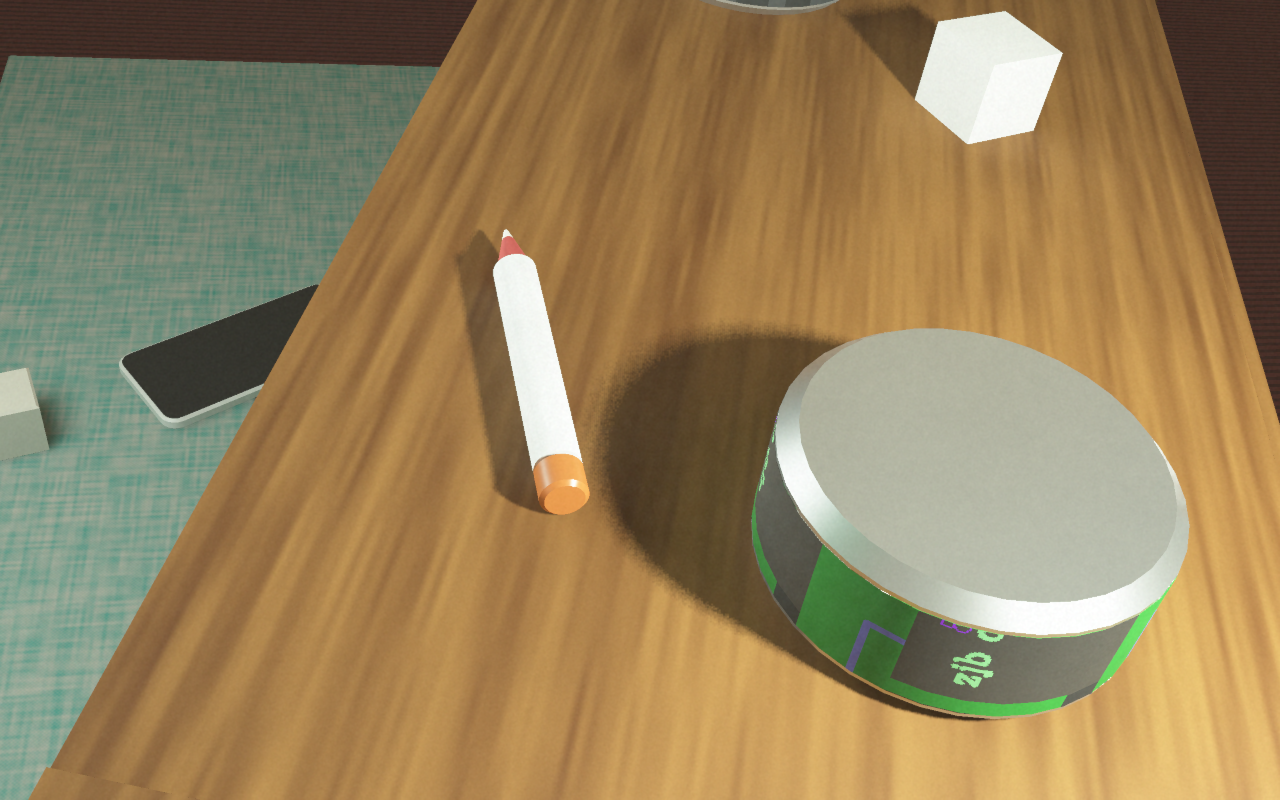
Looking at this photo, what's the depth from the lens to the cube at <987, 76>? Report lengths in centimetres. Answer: That's 41.4 centimeters.
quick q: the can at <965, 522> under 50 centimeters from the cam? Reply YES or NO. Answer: YES
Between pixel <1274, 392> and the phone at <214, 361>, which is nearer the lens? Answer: It's the phone at <214, 361>.
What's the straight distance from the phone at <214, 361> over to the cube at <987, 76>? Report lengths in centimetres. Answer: Somewhere around 59.9 centimeters.
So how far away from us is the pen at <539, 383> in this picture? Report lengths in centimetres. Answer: I'd estimate 30.5 centimeters.
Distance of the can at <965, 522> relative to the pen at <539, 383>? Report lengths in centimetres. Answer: Roughly 10.2 centimeters.
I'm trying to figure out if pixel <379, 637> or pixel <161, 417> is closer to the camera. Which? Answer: Pixel <379, 637> is nearer the lens.
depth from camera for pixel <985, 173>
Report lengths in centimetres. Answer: The depth is 41.7 centimeters.
